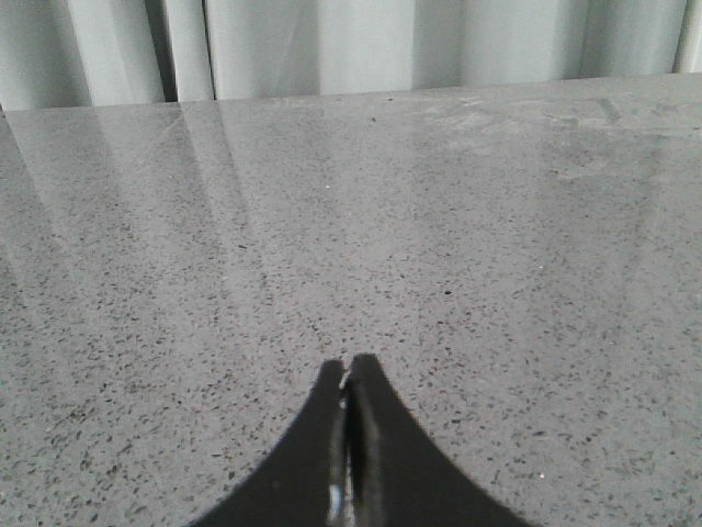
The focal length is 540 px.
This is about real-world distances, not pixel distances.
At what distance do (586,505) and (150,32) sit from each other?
0.626 m

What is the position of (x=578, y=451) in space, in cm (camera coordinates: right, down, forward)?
(7.8, 6.8, 18.3)

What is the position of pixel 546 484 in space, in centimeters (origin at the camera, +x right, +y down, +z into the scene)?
(6.3, 7.4, 17.3)

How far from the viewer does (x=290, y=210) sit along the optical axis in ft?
1.189

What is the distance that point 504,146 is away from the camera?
44.2 centimetres

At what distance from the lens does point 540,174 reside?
0.388 metres

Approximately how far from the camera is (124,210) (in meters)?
0.378

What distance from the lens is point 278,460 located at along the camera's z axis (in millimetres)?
75

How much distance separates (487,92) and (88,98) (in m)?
0.476

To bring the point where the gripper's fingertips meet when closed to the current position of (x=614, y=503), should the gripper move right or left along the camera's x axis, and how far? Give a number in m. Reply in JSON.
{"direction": "right", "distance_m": 0.079}

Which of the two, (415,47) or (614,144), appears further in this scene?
(415,47)

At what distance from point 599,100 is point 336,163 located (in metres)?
0.286

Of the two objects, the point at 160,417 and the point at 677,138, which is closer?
the point at 160,417

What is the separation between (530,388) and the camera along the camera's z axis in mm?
210

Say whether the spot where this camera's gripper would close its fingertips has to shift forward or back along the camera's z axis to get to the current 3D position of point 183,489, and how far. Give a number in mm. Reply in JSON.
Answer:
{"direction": "forward", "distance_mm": 63}

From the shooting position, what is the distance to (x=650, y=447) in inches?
7.20

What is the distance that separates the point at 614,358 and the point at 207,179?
12.17 inches

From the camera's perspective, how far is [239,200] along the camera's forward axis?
382 millimetres

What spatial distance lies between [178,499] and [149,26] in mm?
571

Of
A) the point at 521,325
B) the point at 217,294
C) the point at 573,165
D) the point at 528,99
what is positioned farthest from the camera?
the point at 528,99

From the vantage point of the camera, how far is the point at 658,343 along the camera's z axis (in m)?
0.228

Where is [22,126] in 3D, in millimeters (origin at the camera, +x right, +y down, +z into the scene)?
(-340, -130, 571)

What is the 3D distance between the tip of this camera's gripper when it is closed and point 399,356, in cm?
11.5

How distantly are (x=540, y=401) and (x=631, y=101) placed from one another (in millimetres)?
429

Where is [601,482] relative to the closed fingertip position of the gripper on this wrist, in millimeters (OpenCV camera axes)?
(78, 41, 56)

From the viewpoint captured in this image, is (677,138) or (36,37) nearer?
(677,138)

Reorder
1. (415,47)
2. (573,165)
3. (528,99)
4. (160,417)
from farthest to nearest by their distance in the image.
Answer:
(415,47) → (528,99) → (573,165) → (160,417)
